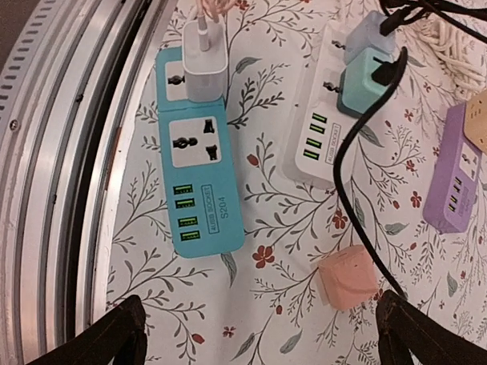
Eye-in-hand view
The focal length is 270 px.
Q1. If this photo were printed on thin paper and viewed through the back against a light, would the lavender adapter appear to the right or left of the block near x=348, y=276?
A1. left

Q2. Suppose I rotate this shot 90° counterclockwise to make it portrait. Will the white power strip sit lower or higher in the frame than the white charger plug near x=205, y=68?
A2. higher

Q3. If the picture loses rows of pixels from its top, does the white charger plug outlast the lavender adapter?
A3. no

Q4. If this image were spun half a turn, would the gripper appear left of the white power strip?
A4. no

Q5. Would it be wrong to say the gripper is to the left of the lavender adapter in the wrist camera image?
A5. no

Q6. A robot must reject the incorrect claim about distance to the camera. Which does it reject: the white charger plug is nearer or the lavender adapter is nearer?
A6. the lavender adapter is nearer

